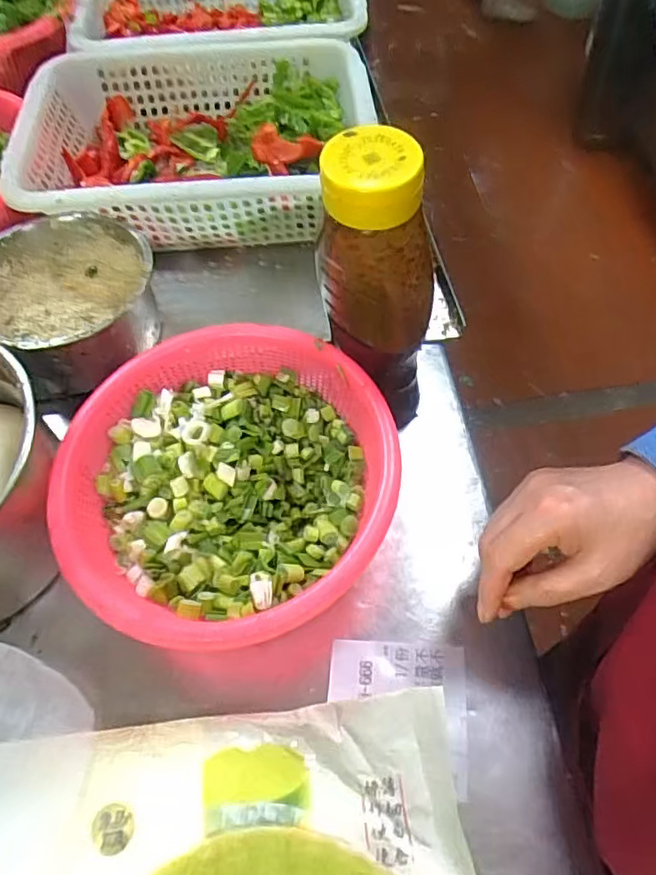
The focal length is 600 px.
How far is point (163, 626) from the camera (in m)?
0.37
